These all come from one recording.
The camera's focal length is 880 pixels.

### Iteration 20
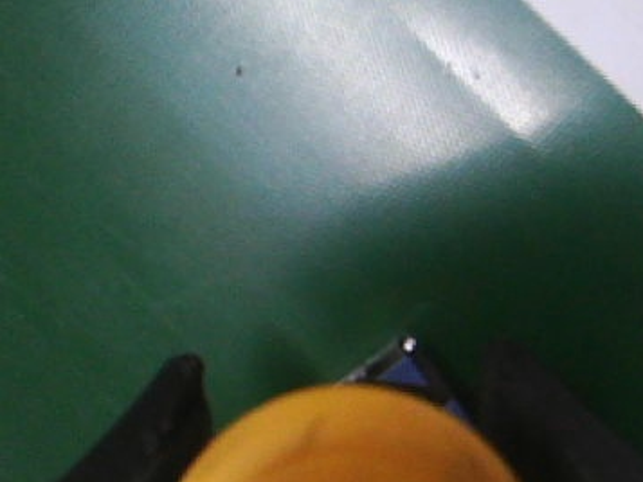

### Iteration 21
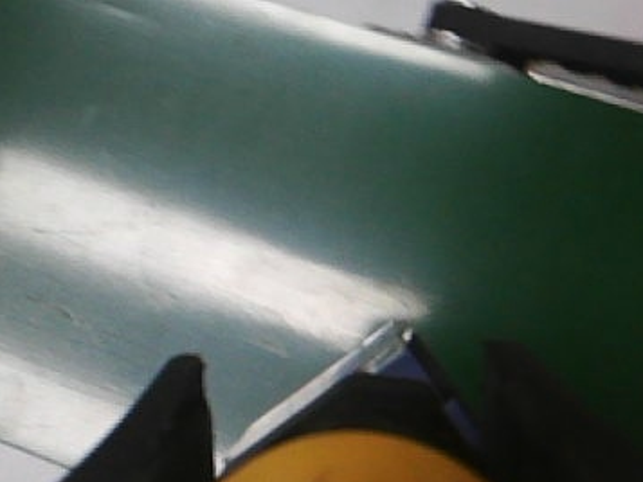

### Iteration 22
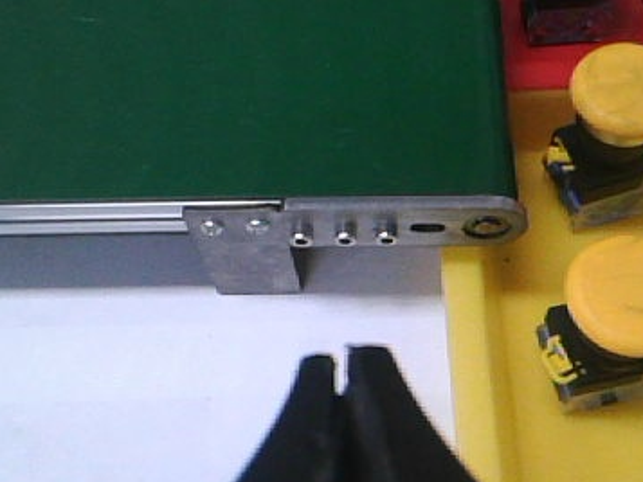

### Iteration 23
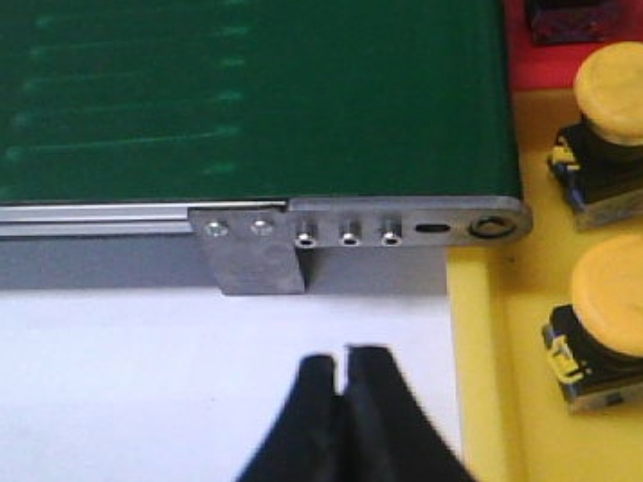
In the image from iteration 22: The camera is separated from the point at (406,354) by 34.3 cm.
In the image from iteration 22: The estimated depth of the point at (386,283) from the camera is 35.7 cm.
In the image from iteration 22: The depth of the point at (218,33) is 32.8 cm.
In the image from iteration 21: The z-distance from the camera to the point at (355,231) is 25.2 cm.
